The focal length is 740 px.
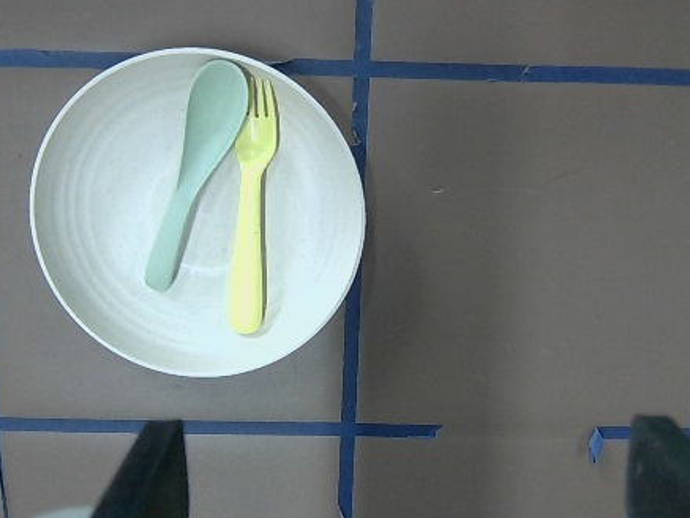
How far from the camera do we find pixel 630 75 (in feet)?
1.477

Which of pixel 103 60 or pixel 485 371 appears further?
pixel 485 371

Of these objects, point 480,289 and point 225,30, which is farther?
point 480,289

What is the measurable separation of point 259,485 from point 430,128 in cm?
26.8

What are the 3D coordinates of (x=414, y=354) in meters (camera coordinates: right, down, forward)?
(0.046, 0.064, 0.491)

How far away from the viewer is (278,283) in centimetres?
47.7

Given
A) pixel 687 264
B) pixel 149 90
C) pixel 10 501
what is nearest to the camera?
pixel 149 90

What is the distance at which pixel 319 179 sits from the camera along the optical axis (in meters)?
0.460

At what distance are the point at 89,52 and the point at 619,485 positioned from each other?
17.79 inches

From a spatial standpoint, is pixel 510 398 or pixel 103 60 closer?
pixel 103 60

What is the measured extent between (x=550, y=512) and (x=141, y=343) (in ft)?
0.999

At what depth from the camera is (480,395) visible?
0.498 m

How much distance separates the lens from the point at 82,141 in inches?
17.55

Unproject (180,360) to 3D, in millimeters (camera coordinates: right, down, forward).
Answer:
(-104, 65, 469)

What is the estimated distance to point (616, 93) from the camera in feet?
1.485

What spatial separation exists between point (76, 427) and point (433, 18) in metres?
0.354

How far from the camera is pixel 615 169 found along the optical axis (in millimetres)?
464

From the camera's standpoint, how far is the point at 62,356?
0.490m

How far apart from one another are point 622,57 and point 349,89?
16.7 cm

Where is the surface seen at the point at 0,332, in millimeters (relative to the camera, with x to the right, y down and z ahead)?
(-225, 48, 485)

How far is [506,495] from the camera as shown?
51.5 centimetres

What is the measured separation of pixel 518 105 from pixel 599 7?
73 mm

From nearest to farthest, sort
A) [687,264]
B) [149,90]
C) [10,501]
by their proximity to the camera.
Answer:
[149,90]
[687,264]
[10,501]
